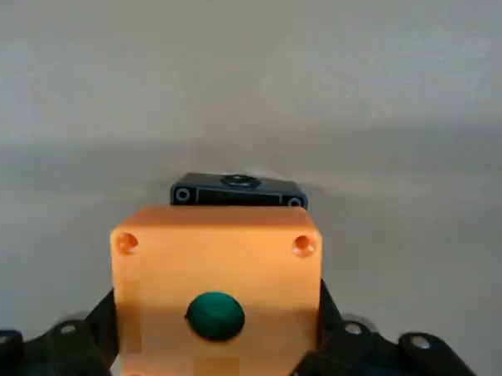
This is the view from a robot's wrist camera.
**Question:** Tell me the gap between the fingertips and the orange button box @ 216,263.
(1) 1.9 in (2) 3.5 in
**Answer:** (1) 1.9 in

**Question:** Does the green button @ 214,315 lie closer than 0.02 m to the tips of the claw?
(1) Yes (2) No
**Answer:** (2) No

